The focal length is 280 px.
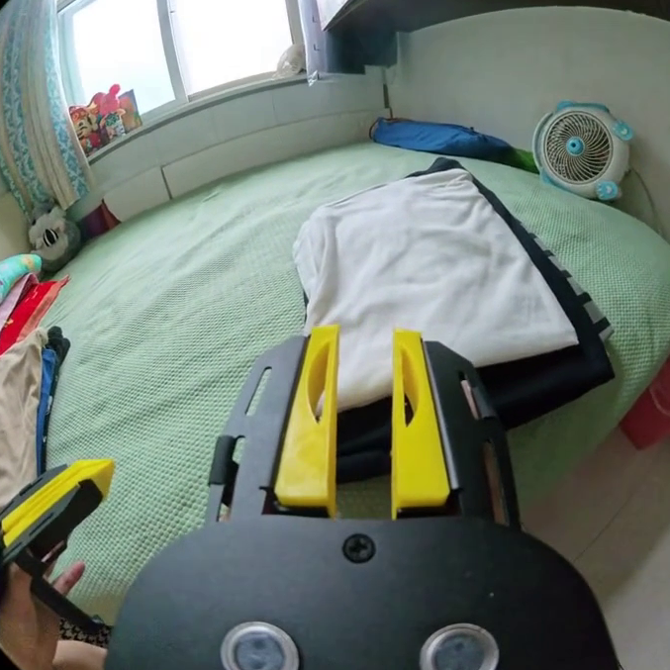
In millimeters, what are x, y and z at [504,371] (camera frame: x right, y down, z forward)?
(123, 27, 177)

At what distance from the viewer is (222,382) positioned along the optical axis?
1.026ft

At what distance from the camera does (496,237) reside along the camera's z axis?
0.807 ft

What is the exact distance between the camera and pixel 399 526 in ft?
0.153

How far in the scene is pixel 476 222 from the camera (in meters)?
0.262

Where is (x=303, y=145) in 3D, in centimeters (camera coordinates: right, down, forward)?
(-20.6, -106.5, 136.8)

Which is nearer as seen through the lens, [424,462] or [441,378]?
[424,462]

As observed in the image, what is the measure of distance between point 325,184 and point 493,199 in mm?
640

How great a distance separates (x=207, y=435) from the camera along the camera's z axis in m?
0.264

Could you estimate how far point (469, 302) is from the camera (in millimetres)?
207

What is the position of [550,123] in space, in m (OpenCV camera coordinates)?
(0.592, -0.619, 0.494)

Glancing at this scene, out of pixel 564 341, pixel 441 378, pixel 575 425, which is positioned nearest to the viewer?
pixel 441 378

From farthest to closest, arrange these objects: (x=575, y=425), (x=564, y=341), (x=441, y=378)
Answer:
(x=575, y=425)
(x=564, y=341)
(x=441, y=378)

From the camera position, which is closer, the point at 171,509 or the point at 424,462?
the point at 424,462

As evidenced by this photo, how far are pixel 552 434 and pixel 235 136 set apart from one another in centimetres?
174.0

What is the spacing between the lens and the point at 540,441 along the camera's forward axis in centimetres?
19.8

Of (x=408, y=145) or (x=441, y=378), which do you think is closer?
(x=441, y=378)

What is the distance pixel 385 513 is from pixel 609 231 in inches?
26.33

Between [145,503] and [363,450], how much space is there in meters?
0.239

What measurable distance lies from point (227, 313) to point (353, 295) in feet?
0.758

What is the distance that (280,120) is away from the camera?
49.49 inches

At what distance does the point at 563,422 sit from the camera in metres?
0.204

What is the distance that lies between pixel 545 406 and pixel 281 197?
0.852 m
